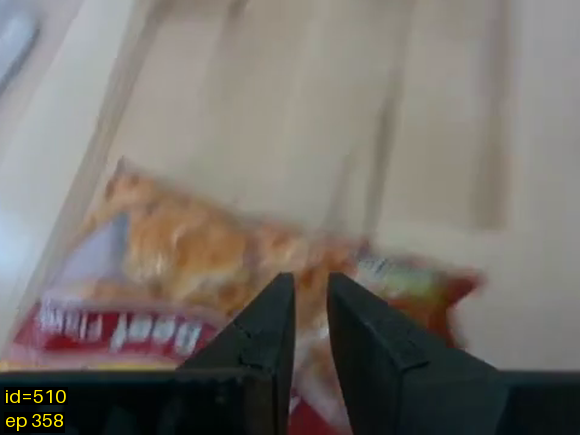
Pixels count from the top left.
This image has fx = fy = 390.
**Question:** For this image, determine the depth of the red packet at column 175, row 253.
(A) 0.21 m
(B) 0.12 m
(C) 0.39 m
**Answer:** (B)

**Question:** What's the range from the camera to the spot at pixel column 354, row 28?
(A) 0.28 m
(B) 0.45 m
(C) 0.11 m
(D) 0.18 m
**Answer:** (D)

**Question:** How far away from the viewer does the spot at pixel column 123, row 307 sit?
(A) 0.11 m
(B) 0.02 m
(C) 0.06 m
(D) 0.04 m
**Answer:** (A)

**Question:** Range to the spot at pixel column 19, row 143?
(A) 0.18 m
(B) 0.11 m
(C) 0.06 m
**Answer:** (A)

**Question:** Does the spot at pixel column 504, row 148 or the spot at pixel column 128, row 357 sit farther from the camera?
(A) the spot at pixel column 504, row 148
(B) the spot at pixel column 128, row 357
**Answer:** (A)

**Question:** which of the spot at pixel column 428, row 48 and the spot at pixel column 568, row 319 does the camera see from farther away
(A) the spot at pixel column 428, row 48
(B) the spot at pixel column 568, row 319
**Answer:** (A)

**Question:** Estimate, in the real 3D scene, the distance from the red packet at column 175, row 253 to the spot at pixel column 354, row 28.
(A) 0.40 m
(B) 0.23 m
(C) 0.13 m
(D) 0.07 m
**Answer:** (C)

